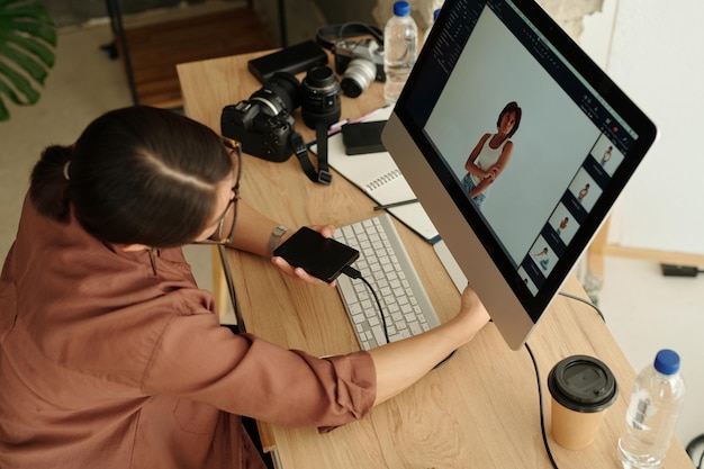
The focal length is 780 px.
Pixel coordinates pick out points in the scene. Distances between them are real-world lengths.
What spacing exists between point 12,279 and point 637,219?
1.68 m

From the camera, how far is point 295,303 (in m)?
1.27

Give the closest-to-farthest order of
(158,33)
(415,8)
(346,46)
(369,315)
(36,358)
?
1. (36,358)
2. (369,315)
3. (346,46)
4. (415,8)
5. (158,33)

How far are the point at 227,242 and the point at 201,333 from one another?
0.76 ft

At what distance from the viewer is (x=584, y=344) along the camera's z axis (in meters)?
1.18

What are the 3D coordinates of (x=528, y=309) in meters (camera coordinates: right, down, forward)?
(0.23, 0.10, 1.01)

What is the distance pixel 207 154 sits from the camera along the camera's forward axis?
0.95 m

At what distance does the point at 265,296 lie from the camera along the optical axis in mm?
1280

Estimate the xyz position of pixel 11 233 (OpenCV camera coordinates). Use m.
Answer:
(-1.12, 0.00, 2.56)

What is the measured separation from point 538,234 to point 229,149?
1.45 feet

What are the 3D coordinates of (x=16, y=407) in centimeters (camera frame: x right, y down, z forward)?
(-45, 23, 104)

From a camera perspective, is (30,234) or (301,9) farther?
(301,9)

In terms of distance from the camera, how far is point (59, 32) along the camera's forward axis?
3441 mm

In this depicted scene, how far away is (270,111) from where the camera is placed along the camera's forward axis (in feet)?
5.08

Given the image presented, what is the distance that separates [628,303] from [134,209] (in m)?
1.69

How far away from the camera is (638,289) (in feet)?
7.40

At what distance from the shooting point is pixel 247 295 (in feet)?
4.21

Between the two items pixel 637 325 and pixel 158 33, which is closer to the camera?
pixel 637 325

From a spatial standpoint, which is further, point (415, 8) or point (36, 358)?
point (415, 8)

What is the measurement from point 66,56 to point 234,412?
2.70 m

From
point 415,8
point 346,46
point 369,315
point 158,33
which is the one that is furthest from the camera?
point 158,33

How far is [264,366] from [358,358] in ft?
0.46

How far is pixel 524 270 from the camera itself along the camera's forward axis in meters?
1.02
